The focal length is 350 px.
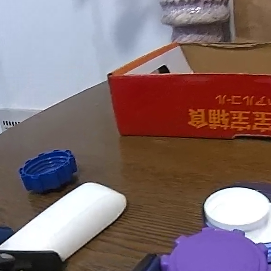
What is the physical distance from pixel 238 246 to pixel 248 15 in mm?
565

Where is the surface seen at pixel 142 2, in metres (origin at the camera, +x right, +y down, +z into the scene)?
(0.004, -0.319, 0.786)

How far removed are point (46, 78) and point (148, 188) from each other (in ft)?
2.93

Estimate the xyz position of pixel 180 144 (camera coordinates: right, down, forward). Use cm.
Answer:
(4.5, 1.0, 34.8)

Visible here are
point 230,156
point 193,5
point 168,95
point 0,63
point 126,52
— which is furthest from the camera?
point 0,63

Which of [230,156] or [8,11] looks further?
[8,11]

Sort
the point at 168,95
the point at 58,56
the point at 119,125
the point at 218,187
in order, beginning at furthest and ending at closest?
1. the point at 58,56
2. the point at 119,125
3. the point at 168,95
4. the point at 218,187

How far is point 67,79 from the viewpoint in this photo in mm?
1029

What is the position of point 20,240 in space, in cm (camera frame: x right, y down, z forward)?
(-7.6, 6.3, 20.5)

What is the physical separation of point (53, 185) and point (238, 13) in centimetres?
50.2

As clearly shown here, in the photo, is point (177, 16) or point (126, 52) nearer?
point (177, 16)

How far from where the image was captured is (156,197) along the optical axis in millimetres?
266

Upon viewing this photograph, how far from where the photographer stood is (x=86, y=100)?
22.24 inches

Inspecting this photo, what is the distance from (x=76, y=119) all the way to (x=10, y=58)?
0.82 m

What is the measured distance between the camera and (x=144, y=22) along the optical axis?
0.80 metres

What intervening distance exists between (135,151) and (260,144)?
0.12 m

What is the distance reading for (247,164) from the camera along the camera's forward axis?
291 millimetres

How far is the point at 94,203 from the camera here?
9.39 inches

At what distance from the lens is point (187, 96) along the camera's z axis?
0.34m

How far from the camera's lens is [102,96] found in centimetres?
57.6

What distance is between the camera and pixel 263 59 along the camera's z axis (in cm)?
50.2

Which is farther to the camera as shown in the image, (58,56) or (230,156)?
(58,56)

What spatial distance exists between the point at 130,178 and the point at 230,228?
0.13m
